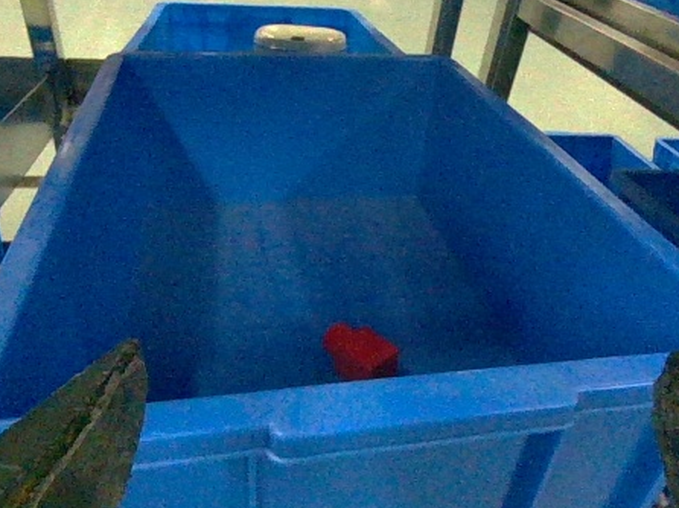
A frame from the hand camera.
1. Seen from the camera, which is farther off, the red block at (360, 350) or the surface at (143, 282)?
The surface at (143, 282)
2. Find the real distance, not the image one, between the red block at (360, 350) and the surface at (235, 356).
10.5 centimetres
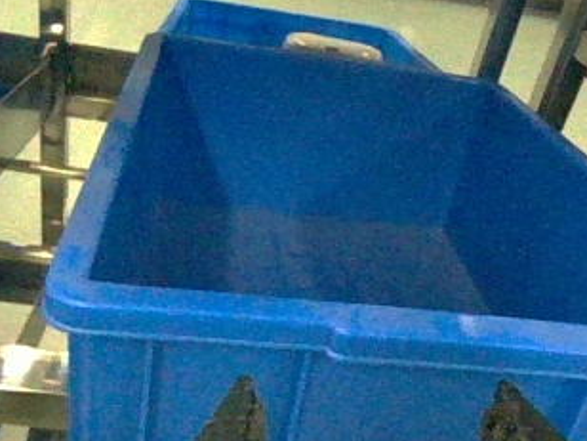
3. Seen from the camera, which is farther off, the surface at (311, 340) or the surface at (305, 210)?
The surface at (305, 210)
4. Find the real distance, not the image one, between the surface at (288, 335) and the surface at (311, 340).
1.0 centimetres
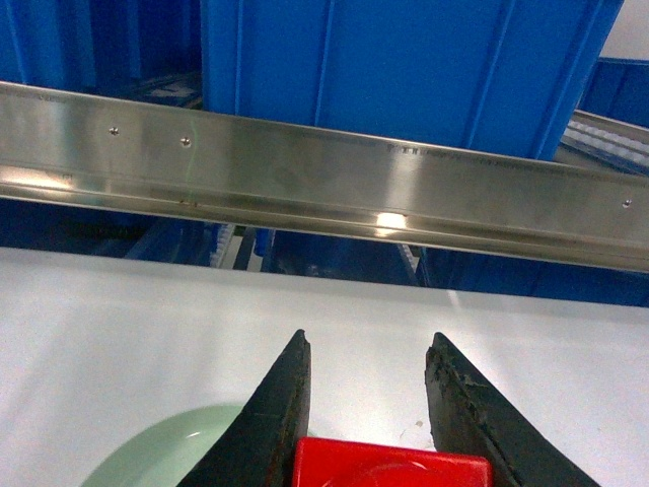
5. Seen from the camera, which is farther off, the green plate at (161, 451) or the surface at (420, 128)?
The surface at (420, 128)
6. Find the real distance, not the image one, between the green plate at (161, 451) and the surface at (420, 128).
31.7 centimetres
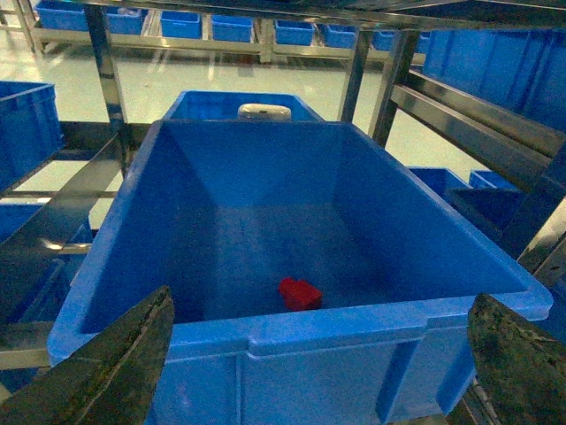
7. Seen from the camera, which is farther off, the surface at (11, 354) or the surface at (225, 260)?
The surface at (225, 260)
8. Find the real distance, not the image one, between the surface at (549, 43) and the red block at (301, 294).
65.9 centimetres
